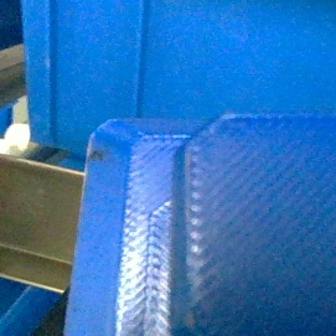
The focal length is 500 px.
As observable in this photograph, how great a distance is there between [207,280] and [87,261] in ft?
0.061

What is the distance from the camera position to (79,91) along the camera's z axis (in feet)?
1.176

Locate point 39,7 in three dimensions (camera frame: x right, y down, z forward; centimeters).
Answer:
(-8.5, -10.8, 33.6)

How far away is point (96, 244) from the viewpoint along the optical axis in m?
0.076

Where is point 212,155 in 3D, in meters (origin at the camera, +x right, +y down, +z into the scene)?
(0.007, -0.002, 0.075)

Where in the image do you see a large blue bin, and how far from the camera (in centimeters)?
(263,39), 30.3 centimeters

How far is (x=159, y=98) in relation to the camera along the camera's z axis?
0.354 m

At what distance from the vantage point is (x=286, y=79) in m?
0.311

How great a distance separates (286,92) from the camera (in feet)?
1.034

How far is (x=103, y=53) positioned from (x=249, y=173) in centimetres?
28.3

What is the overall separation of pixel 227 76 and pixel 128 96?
0.237 ft

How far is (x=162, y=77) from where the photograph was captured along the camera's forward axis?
335 mm

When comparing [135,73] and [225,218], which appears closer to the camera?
[225,218]

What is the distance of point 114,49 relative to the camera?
1.105ft

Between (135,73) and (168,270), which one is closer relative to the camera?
(168,270)

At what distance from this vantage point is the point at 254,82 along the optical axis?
31.8 cm
